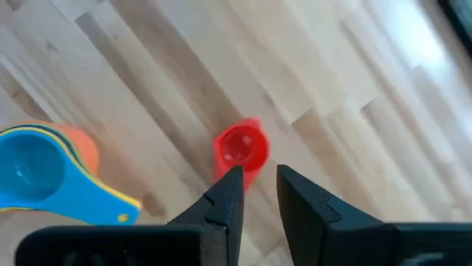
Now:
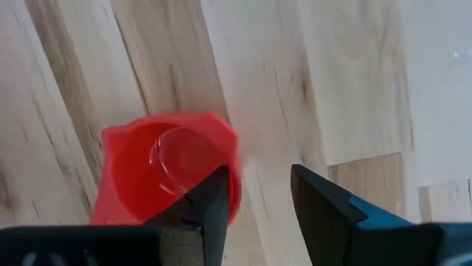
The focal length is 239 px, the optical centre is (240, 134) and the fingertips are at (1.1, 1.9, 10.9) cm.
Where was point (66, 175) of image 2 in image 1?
[185, 182]
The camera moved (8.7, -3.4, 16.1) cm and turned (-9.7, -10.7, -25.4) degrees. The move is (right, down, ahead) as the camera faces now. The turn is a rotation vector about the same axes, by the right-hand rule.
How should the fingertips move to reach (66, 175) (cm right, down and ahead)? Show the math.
Same point in image 1: (185, 182)
Lens distortion: small
Without the rotation = (185, 182) rotated by (9.7, 10.7, 25.4) degrees = (224, 124)
Parallax in x = 224 - 66 = 158 px
Pixels from centre = 224 - 240 = -16 px
Depth = (focal length * move right - pixels from centre * move ahead) / parallax = (239 * 8.7 - (-16) * 16.1) / 158 = (2079.3 - (-257.6)) / 158 = 2336.9 / 158 = 14.8 cm
Right of the camera = (x - centre x) * depth / focal length = (66 - 240) * 14.8 / 239 = -10.8 cm
Down from the camera = (y - centre y) * depth / focal length = (175 - 134) * 14.8 / 239 = 2.5 cm
From the fingertips = (right, down, depth) - fingertips = (-10.8, 2.5, 14.8) - (1.1, 1.9, 10.9) = (-11.9, 0.6, 3.9) cm
Is that point where the fingertips would close? no
